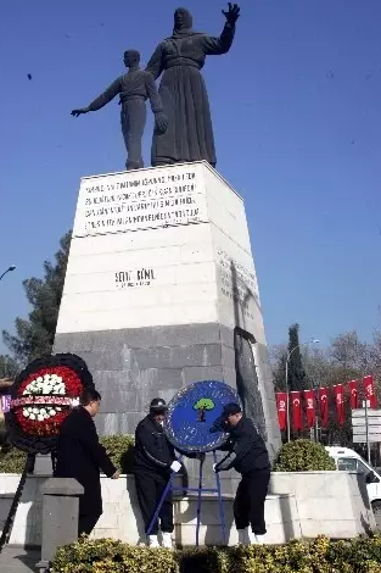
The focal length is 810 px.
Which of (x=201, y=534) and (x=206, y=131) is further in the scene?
(x=206, y=131)

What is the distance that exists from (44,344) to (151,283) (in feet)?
111

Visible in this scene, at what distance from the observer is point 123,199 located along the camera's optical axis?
15428 mm

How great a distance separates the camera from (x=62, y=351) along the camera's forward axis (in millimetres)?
14875

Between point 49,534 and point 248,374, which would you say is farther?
point 248,374

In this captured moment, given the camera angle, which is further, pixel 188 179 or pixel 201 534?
pixel 188 179

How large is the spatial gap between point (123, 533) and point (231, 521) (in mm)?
1430

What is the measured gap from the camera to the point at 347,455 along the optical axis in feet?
70.7

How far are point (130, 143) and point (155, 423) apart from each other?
818cm

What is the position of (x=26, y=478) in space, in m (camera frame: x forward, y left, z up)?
(11.69, 2.36, -2.75)

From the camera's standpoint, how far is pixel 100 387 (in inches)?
561

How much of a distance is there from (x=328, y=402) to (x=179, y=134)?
4327cm

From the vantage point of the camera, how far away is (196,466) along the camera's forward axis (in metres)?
12.9

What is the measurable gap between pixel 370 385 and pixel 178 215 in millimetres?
26005

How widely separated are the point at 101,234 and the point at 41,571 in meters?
7.83

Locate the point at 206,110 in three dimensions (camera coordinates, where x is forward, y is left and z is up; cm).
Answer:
(1701, -33, 370)

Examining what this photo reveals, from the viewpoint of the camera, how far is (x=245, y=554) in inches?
280

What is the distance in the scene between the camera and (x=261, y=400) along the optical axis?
51.5 feet

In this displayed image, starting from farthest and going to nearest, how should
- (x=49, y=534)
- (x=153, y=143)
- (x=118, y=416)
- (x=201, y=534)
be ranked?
(x=153, y=143) → (x=118, y=416) → (x=201, y=534) → (x=49, y=534)

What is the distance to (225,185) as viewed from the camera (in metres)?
16.4

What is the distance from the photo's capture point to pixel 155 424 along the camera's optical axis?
1005cm

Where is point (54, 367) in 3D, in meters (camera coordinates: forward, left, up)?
(10.63, 1.78, -1.06)

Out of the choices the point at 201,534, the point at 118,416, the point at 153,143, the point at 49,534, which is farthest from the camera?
the point at 153,143
